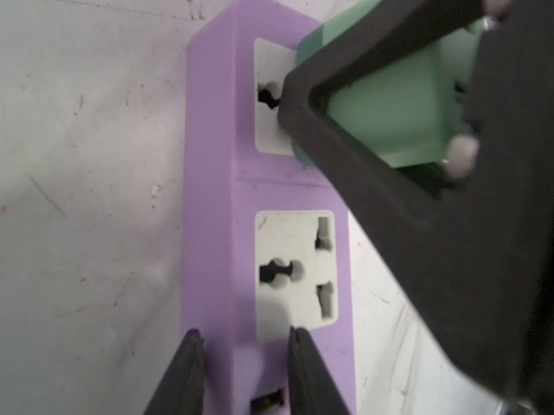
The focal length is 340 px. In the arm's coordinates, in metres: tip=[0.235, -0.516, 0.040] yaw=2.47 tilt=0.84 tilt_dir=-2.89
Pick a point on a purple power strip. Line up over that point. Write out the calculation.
Purple power strip: pixel (218, 175)
Where the gripper would land: (246, 353)
Offset right in the image ≈ -0.009 m
Offset up in the image ≈ 0.047 m
Image right, in the arm's axes = (cos(yaw), sin(yaw)) = (cos(2.47), sin(2.47)) = (-0.783, 0.622)
Image up, in the arm's axes = (-sin(yaw), cos(yaw)) = (-0.622, -0.783)
Move = offset right × image right + offset up × image up = -0.009 × (-0.783, 0.622) + 0.047 × (-0.622, -0.783) = (-0.022, -0.042) m
New position = tip + move = (0.235, -0.516) + (-0.022, -0.042) = (0.213, -0.558) m
Distance to move = √((-0.022)² + (-0.042)²) = 0.047 m
Already lined up (within 0.02 m)? 0.047 ≥ 0.02, so no
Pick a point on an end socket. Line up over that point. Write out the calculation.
End socket: pixel (270, 67)
Where the gripper would land: (246, 353)
Offset right in the image ≈ 0.005 m
Offset up in the image ≈ 0.078 m
Image right, in the arm's axes = (cos(yaw), sin(yaw)) = (cos(2.47), sin(2.47)) = (-0.783, 0.622)
Image up, in the arm's axes = (-sin(yaw), cos(yaw)) = (-0.622, -0.783)
Move = offset right × image right + offset up × image up = 0.005 × (-0.783, 0.622) + 0.078 × (-0.622, -0.783) = (-0.052, -0.058) m
New position = tip + move = (0.235, -0.516) + (-0.052, -0.058) = (0.183, -0.574) m
Distance to move = √((-0.052)² + (-0.058)²) = 0.078 m
Already lined up (within 0.02 m)? 0.078 ≥ 0.02, so no
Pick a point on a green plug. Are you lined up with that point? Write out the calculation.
Green plug: pixel (389, 107)
Where the gripper would land: (246, 353)
Offset right in the image ≈ 0.012 m
Offset up in the image ≈ 0.058 m
Image right, in the arm's axes = (cos(yaw), sin(yaw)) = (cos(2.47), sin(2.47)) = (-0.783, 0.622)
Image up, in the arm's axes = (-sin(yaw), cos(yaw)) = (-0.622, -0.783)
Move = offset right × image right + offset up × image up = 0.012 × (-0.783, 0.622) + 0.058 × (-0.622, -0.783) = (-0.045, -0.038) m
New position = tip + move = (0.235, -0.516) + (-0.045, -0.038) = (0.190, -0.554) m
Distance to move = √((-0.045)² + (-0.038)²) = 0.059 m
Lined up (within 0.02 m)? 0.059 ≥ 0.02, so no
